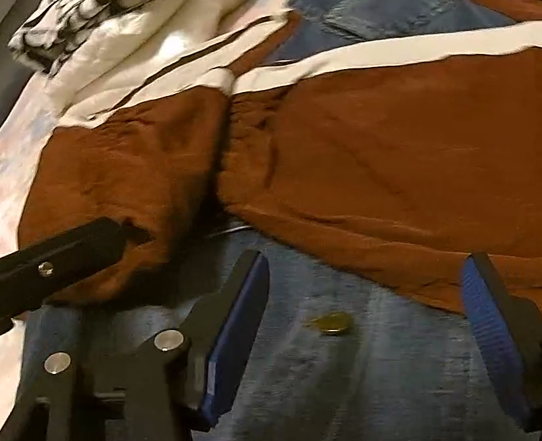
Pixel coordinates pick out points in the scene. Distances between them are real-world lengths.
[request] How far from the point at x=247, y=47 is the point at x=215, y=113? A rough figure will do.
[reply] 9cm
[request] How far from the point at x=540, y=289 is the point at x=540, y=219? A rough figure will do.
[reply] 3cm
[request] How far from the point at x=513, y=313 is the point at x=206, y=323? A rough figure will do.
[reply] 7cm
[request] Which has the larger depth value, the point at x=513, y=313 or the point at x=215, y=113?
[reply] The point at x=215, y=113
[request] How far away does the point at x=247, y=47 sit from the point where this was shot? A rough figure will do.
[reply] 34cm
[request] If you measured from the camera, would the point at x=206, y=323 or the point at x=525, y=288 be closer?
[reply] The point at x=206, y=323
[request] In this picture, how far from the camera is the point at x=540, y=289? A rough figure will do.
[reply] 15cm
